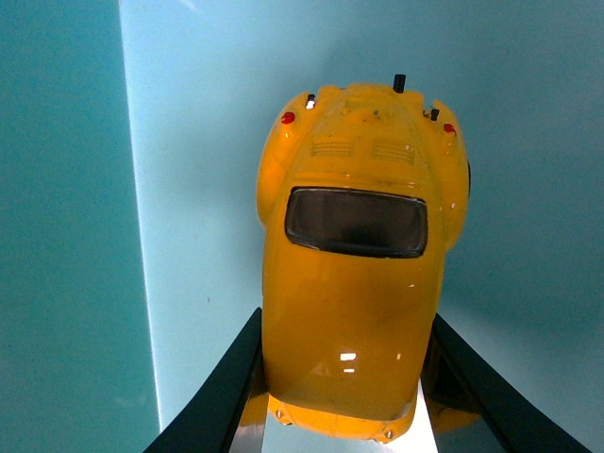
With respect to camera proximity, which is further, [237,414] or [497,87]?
[497,87]

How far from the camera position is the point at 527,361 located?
0.386ft

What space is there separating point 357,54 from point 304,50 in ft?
0.059

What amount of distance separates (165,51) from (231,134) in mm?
40

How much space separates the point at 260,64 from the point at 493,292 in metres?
0.108

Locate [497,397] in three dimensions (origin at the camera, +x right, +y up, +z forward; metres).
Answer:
(0.036, -0.030, 0.068)

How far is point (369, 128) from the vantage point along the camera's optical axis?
0.247 feet

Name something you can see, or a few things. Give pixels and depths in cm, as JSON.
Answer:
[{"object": "yellow beetle toy", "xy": [351, 283], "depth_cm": 7.1}]

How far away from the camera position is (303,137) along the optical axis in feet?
0.271

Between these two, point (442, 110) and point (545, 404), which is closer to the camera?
point (442, 110)

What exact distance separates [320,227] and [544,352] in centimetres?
9.2

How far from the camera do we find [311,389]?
7.6 cm

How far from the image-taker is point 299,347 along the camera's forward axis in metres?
0.075

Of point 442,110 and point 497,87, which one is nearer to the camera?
point 442,110

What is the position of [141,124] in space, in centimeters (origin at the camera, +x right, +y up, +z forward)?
(-6.1, 4.1, 14.2)

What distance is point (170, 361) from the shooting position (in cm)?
14.7

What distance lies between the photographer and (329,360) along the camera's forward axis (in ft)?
0.244

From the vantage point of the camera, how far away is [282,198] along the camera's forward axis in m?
0.076
